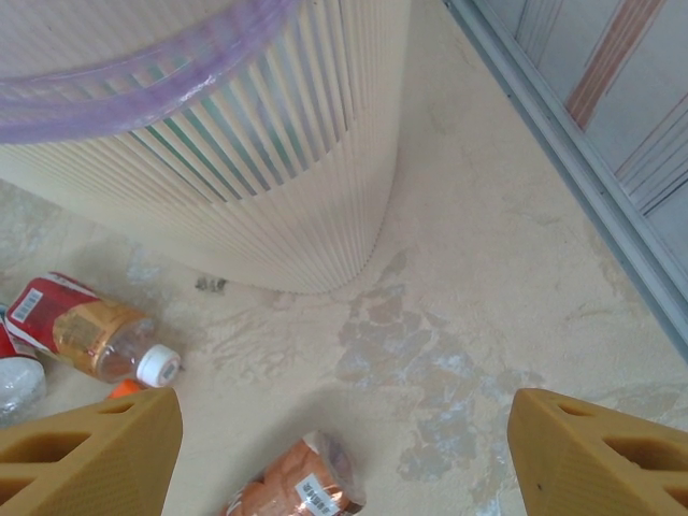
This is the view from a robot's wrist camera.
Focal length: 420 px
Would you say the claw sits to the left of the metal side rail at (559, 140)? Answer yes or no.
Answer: Yes
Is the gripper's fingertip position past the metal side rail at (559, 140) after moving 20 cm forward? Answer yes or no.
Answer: No
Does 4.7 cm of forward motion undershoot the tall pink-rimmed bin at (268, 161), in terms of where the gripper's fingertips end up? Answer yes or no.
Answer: Yes
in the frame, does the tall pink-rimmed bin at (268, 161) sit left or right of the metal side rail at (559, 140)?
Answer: Left
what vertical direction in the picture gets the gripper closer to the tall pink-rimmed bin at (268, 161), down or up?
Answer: Up
